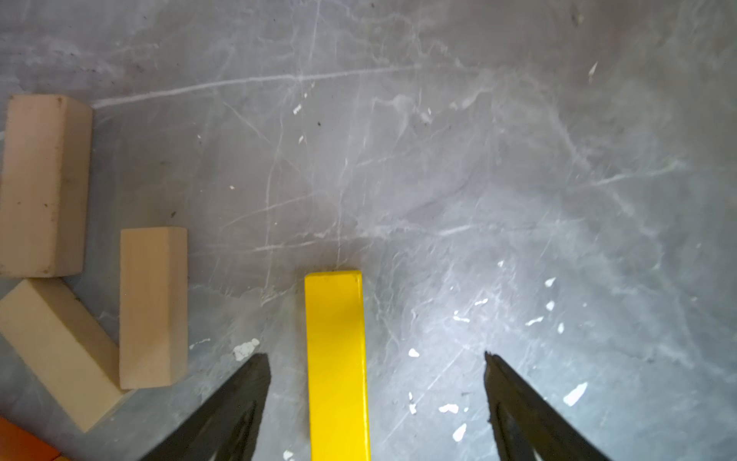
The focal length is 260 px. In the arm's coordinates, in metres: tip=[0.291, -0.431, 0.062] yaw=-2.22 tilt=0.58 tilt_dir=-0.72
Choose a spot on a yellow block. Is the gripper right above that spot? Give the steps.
Yellow block: at (334, 290)
Spot straight below the gripper: (367, 335)
Offset right in the image ≈ -0.017 m
Offset up in the image ≈ 0.022 m
Image right, in the arm's axes = (cos(yaw), sin(yaw)) = (cos(-2.22), sin(-2.22)) = (-0.605, -0.797)
Image up, in the arm's axes = (-sin(yaw), cos(yaw)) = (0.797, -0.605)
Move = offset right × image right + offset up × image up = -0.017 × (-0.605, -0.797) + 0.022 × (0.797, -0.605) = (0.028, 0.000) m
New position = tip + move = (0.291, -0.431) + (0.028, 0.000) = (0.319, -0.431) m
Length of the move = √(0.028² + 0.000²) = 0.028 m
Lined up (within 0.02 m)? 0.028 ≥ 0.02, so no
